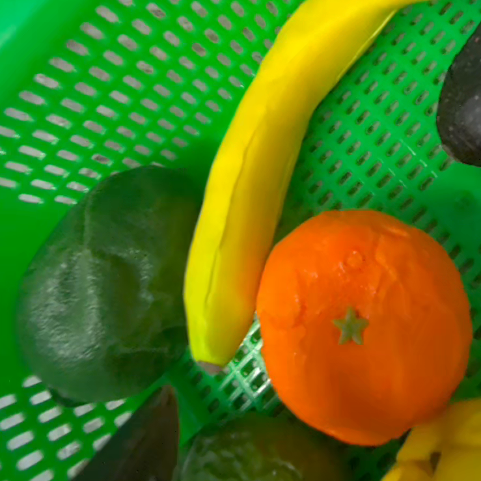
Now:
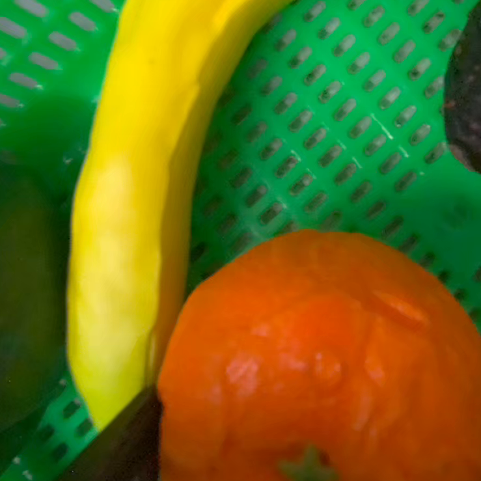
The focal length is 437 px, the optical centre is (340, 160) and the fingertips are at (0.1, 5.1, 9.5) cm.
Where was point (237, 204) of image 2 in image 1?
[313, 203]
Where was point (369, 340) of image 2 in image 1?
[376, 245]
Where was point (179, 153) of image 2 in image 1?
[263, 153]
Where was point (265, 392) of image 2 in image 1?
[321, 279]
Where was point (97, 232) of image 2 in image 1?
[215, 191]
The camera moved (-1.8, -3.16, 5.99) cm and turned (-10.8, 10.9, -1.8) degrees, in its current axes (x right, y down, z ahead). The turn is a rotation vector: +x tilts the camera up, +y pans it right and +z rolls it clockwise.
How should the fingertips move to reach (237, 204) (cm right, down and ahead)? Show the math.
In image 1: (313, 203)
Lens distortion: small
Without the rotation = (313, 203) rotated by (10.8, -10.9, 1.8) degrees = (227, 118)
Shift in y = 118 - 204 = -86 px
Pixels from centre = 118 - 160 = -42 px
Depth = (focal length · move down - pixels from centre · move ahead) / shift = (437 · (-3.16) - (-42) · 5.99) / (-86) = (-1380.92 - (-251.58)) / (-86) = -1129.34 / (-86) = 13.1 cm
Right of the camera = (x - centre x) · depth / focal length = (237 - 340) · 13.1 / 437 = -3.1 cm
Down from the camera = (y - centre y) · depth / focal length = (204 - 160) · 13.1 / 437 = 1.3 cm
From the fingertips = (right, down, depth) - fingertips = (-3.1, 1.3, 13.1) - (0.1, 5.1, 9.5) = (-3.2, -3.8, 3.6) cm
Is that point where the fingertips would close? no
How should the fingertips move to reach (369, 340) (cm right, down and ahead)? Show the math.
In image 1: (376, 245)
Lens distortion: small
Without the rotation = (376, 245) rotated by (10.8, -10.9, 1.8) degrees = (291, 161)
Shift in y = 161 - 340 = -179 px
Pixels from centre = 161 - 160 = 1 px
Depth = (focal length · move down - pixels from centre · move ahead) / shift = (437 · (-3.16) - 1 · 5.99) / (-179) = (-1380.92 - 5.99) / (-179) = -1386.91 / (-179) = 7.7 cm
Right of the camera ≈ 0.5 cm
Down from the camera ≈ 3.0 cm
From the fingertips = (right, down, depth) - fingertips = (0.5, 3.0, 7.7) - (0.1, 5.1, 9.5) = (0.4, -2.1, -1.8) cm
Is that point where the fingertips would close? no
